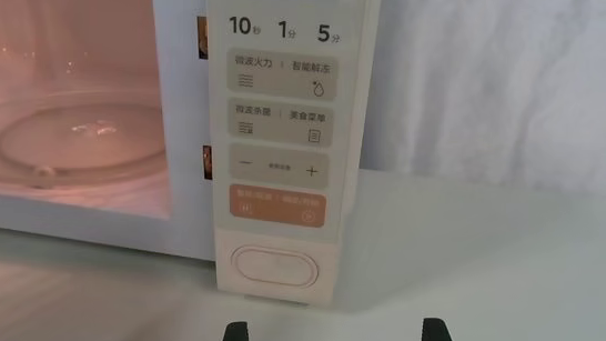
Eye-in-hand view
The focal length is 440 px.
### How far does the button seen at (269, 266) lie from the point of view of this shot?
Estimated at 28.4 cm.

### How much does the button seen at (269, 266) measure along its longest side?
It's about 5.6 cm long.

